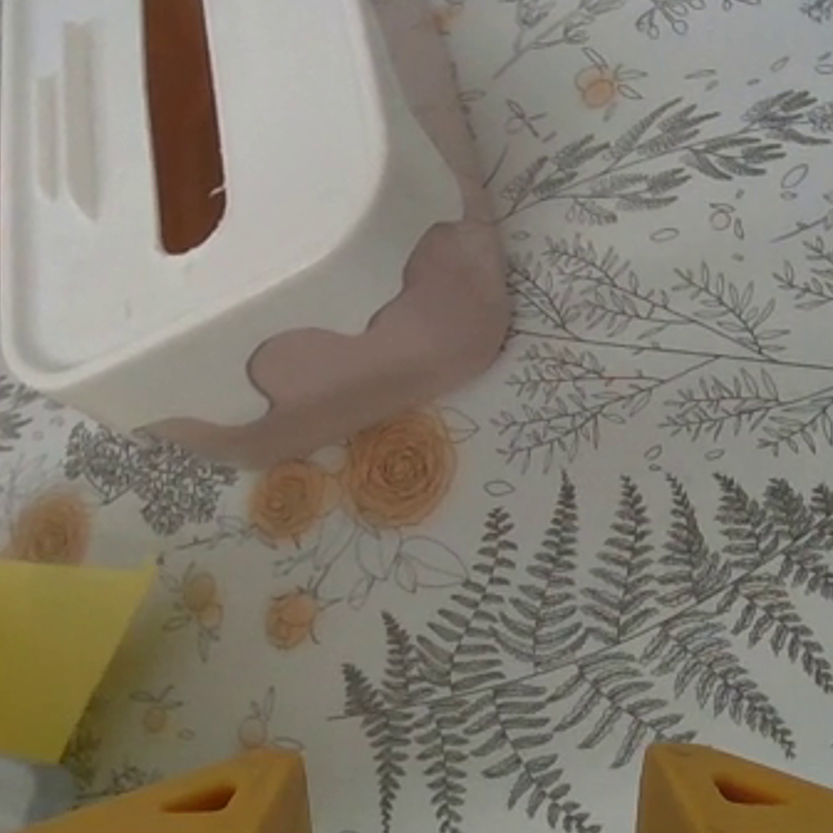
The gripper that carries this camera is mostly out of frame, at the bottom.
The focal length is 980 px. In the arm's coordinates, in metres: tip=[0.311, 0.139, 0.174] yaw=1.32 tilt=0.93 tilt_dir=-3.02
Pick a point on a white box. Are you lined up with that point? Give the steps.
White box: at (221, 127)
Going straight down, the gripper lands at: (778, 822)
Gap right in the picture ≈ -0.110 m
Gap up in the picture ≈ 0.175 m
Picture right, in the arm's axes = (cos(yaw), sin(yaw)) = (cos(1.32), sin(1.32)) = (0.248, 0.969)
Picture up, in the arm's axes = (-sin(yaw), cos(yaw)) = (-0.969, 0.248)
Move = gap right × picture right + gap up × picture up = -0.110 × (0.248, 0.969) + 0.175 × (-0.969, 0.248) = (-0.197, -0.063) m
Target = tip + move = (0.311, 0.139) + (-0.197, -0.063) = (0.114, 0.076) m
Length of the move = √((-0.197)² + (-0.063)²) = 0.207 m
Lined up (within 0.02 m)? 0.207 ≥ 0.02, so no
